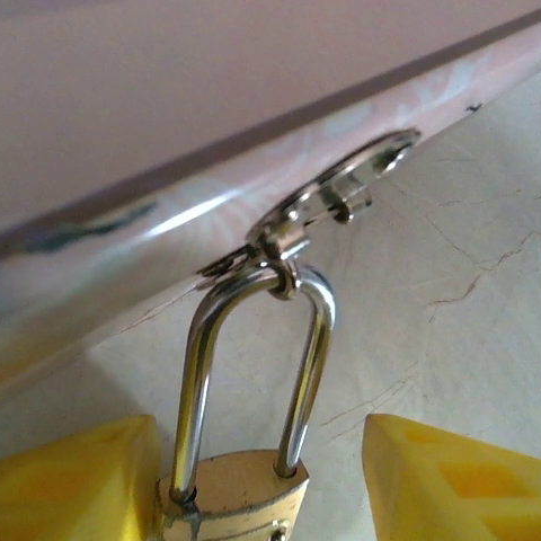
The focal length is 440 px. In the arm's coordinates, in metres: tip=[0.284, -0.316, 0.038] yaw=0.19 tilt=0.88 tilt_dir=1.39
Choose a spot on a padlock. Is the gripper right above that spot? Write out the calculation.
Padlock: pixel (232, 496)
Spot straight below the gripper: (261, 439)
Gap right in the picture ≈ -0.008 m
Gap up in the picture ≈ -0.011 m
Picture right, in the arm's axes = (cos(yaw), sin(yaw)) = (cos(0.19), sin(0.19)) = (0.982, 0.189)
Picture up, in the arm's axes = (-sin(yaw), cos(yaw)) = (-0.189, 0.982)
Move = gap right × picture right + gap up × picture up = -0.008 × (0.982, 0.189) + (-0.011) × (-0.189, 0.982) = (-0.006, -0.012) m
Goal = tip + move = (0.284, -0.316) + (-0.006, -0.012) = (0.278, -0.328) m
Distance to move = √((-0.006)² + (-0.012)²) = 0.013 m
Lined up (within 0.02 m)? 0.013 < 0.02, so yes
